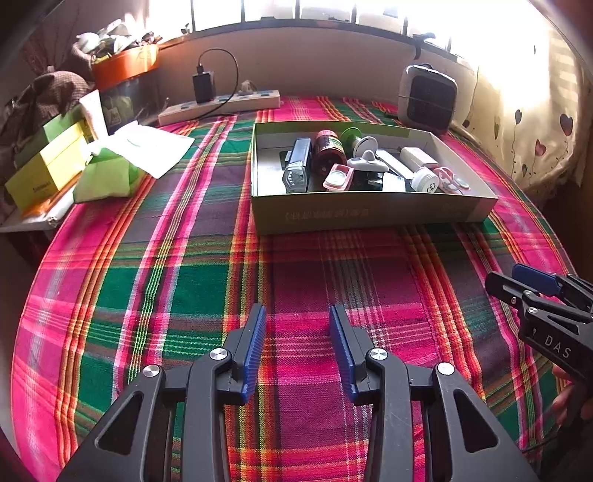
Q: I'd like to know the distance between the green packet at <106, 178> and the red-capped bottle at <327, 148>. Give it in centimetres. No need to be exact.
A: My estimate is 24 centimetres.
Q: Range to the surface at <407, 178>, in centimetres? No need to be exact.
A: Its depth is about 21 centimetres.
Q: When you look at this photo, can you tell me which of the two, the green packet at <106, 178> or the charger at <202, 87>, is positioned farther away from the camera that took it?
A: The charger, I'd say.
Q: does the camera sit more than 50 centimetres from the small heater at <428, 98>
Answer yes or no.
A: no
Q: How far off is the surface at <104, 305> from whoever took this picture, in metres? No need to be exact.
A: 0.12 metres or so.
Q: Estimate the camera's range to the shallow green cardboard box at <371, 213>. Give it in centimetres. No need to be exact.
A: Roughly 16 centimetres.
